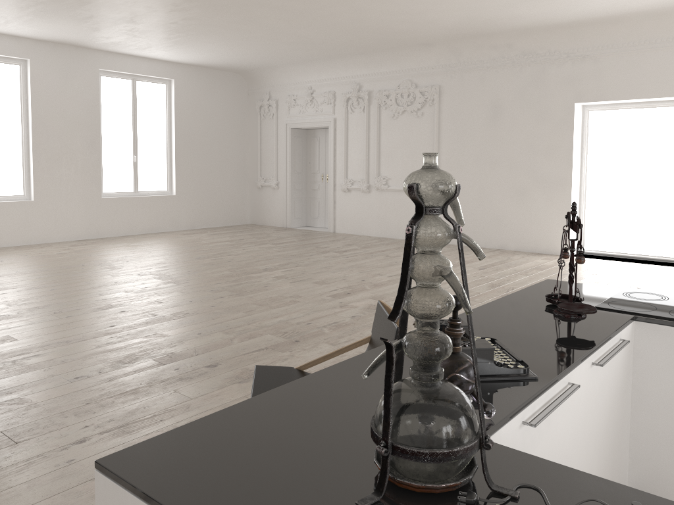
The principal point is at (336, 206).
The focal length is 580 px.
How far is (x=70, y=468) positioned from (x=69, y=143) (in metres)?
9.70

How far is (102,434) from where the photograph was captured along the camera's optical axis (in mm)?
3254

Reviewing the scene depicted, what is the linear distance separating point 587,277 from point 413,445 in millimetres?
7735

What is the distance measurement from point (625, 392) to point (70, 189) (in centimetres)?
1116

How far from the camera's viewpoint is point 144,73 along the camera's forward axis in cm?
1258

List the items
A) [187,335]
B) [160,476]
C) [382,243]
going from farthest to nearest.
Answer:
[382,243]
[187,335]
[160,476]

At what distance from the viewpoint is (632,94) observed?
9191 mm

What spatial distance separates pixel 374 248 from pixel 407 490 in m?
9.57

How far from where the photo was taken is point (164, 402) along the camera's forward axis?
371cm

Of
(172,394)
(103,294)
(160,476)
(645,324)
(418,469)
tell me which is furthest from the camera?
(103,294)

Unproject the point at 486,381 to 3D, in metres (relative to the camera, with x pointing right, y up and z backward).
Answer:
(0.44, -0.51, -1.70)

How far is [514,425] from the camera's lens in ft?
4.94

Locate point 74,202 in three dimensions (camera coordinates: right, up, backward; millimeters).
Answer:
(-5209, 75, -11525)

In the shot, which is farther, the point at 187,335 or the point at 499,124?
the point at 499,124

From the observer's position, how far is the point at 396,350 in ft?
3.89

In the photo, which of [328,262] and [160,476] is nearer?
[160,476]

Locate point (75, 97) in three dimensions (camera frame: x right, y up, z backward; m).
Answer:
(-5.15, 2.13, -11.44)

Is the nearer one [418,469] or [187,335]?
[418,469]

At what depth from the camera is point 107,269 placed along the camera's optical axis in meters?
8.41

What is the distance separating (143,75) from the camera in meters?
12.7

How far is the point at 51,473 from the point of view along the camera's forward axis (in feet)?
9.33

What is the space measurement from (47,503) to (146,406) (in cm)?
106

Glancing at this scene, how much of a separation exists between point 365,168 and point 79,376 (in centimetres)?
899
